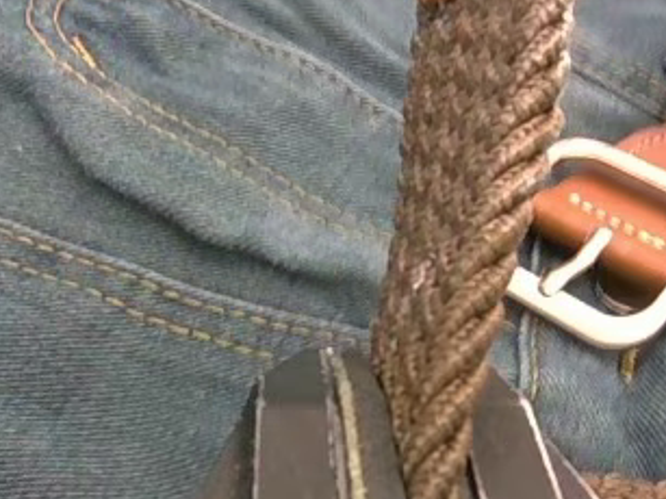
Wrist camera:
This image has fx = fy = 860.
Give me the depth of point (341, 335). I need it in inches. 6.6 inches
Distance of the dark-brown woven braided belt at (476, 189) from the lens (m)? 0.071 metres
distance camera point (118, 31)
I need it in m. 0.207 metres
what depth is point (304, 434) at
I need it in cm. 6.9 centimetres
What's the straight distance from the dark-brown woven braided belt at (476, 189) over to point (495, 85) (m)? 0.009 metres
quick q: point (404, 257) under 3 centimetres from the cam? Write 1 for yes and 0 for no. 0
